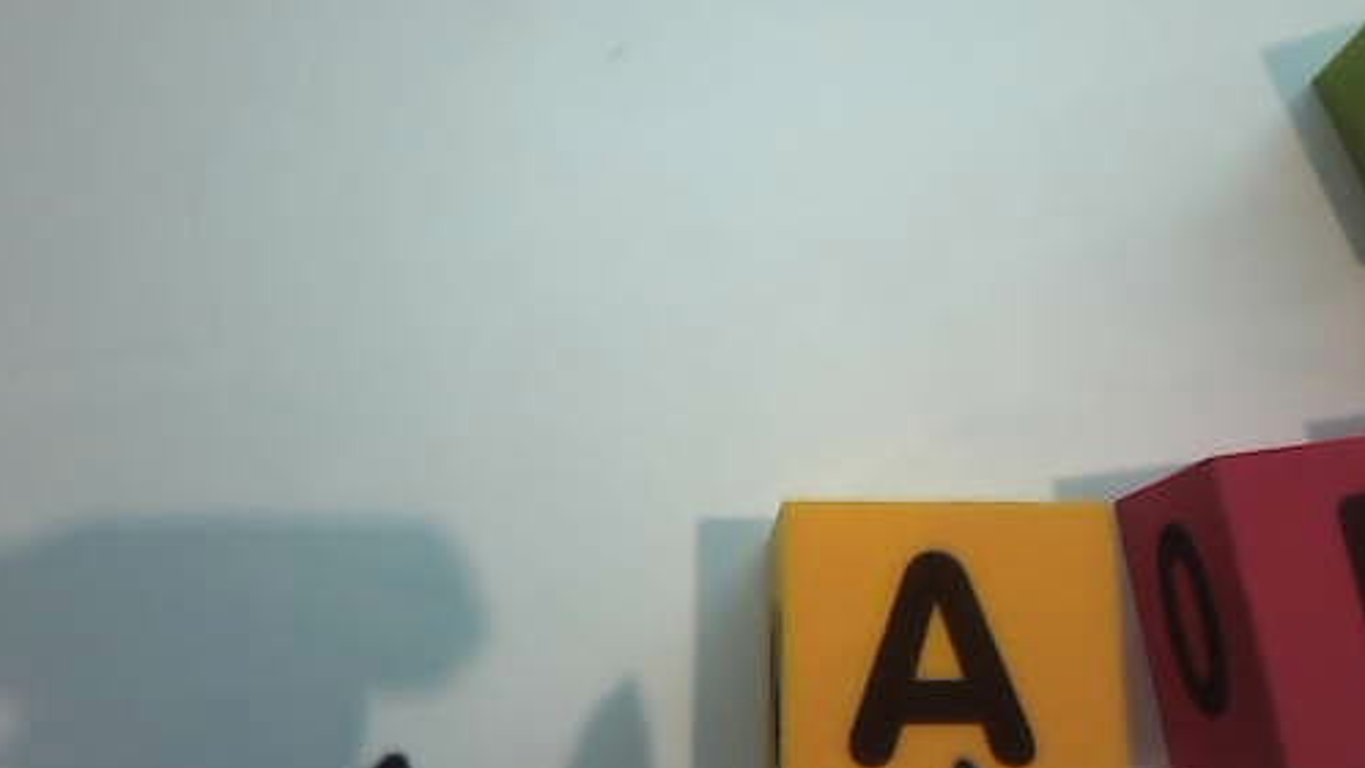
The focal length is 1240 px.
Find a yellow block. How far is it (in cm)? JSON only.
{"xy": [889, 593], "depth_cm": 18.2}
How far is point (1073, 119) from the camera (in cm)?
26.2
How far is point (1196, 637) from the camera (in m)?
0.21
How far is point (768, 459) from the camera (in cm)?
23.8
